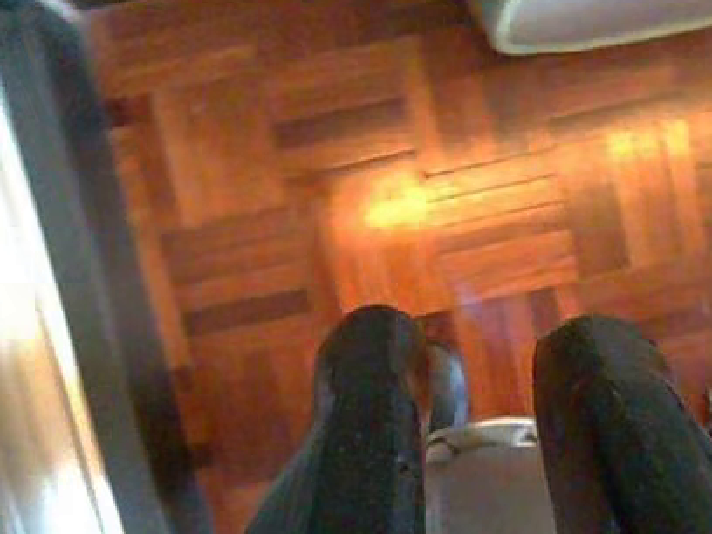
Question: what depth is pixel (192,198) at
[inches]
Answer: 27.3 in

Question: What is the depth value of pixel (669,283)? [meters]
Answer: 0.655 m

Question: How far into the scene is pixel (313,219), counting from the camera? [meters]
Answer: 0.680 m

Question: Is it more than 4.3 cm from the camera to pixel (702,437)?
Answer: yes

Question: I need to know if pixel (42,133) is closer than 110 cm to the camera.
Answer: yes

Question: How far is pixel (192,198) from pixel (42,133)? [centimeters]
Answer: 13.6 cm

